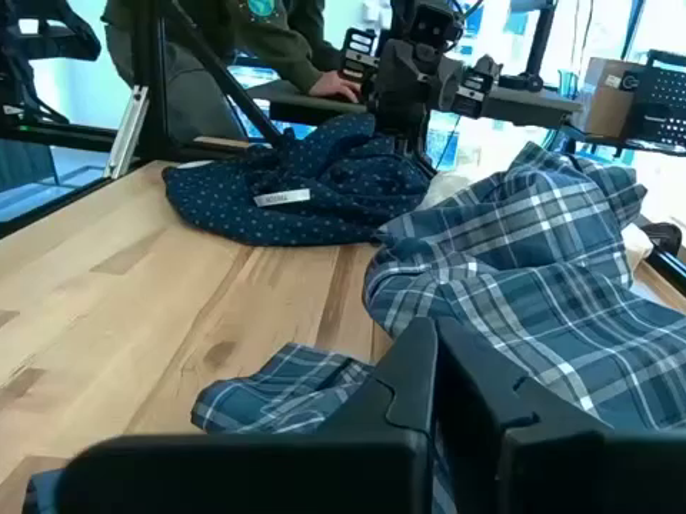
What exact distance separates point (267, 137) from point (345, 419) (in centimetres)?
69.3

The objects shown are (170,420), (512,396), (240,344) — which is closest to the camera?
(512,396)

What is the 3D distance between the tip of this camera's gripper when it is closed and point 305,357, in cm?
23.3

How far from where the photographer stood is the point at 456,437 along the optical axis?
3.15 inches

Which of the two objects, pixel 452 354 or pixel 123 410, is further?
pixel 123 410

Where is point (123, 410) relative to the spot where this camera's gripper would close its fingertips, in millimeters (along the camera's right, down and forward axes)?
(-154, 74, 187)

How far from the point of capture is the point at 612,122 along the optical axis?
2.31m

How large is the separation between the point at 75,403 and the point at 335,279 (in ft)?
0.78

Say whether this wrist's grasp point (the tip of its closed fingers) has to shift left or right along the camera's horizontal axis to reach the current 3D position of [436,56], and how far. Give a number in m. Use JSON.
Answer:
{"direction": "right", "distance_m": 0.088}

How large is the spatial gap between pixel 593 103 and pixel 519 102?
217.4 centimetres

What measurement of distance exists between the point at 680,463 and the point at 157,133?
0.81m

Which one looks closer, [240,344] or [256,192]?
[240,344]

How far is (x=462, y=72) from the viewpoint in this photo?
1.768ft

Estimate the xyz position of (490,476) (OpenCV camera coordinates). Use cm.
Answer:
(2.1, 3.1, 6.2)

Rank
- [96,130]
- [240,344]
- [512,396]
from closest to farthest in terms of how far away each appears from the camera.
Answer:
[512,396]
[240,344]
[96,130]

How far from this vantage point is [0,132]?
2.582 feet

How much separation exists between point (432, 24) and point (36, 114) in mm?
659

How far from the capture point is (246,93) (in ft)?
2.31

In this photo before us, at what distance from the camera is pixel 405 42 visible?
0.53 m

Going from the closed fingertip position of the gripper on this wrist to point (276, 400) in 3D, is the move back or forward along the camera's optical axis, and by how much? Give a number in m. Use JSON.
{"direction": "forward", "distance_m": 0.181}

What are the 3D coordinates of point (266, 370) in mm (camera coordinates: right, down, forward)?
(-51, 77, 322)

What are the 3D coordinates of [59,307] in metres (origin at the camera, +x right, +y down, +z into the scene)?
(-0.220, 0.040, 0.385)

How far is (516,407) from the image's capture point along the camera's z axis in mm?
62

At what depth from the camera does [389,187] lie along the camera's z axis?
55.7 cm

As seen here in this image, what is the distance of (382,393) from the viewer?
68 millimetres

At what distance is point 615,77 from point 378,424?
277.1 cm

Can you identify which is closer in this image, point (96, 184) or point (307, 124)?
point (96, 184)
